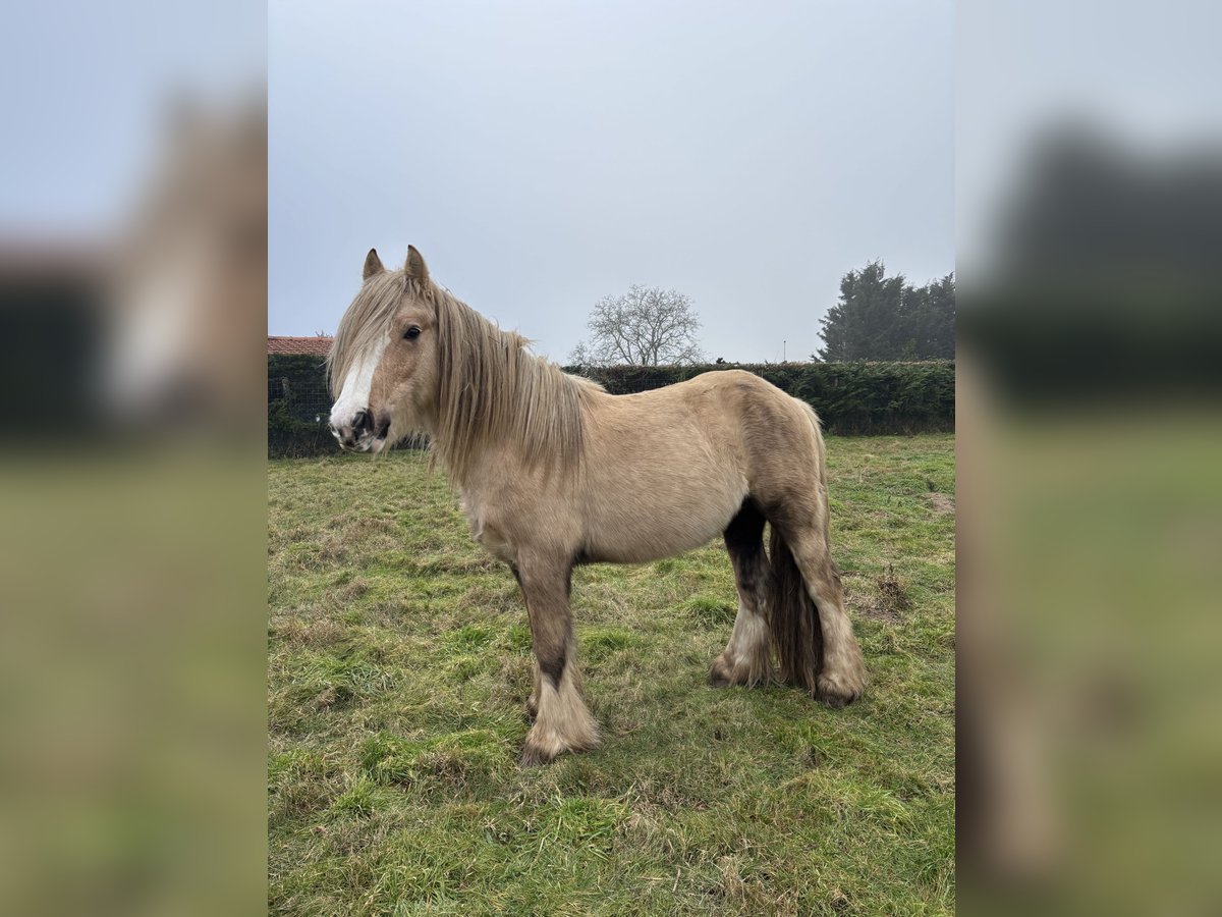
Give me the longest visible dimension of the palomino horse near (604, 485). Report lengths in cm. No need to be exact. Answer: 200 cm
